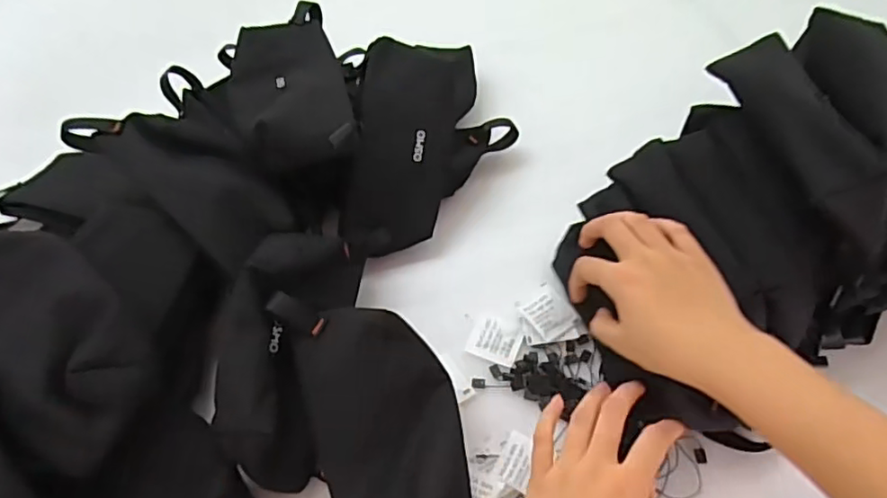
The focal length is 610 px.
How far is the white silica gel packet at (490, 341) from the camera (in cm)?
48.8
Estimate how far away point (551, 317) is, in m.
0.489
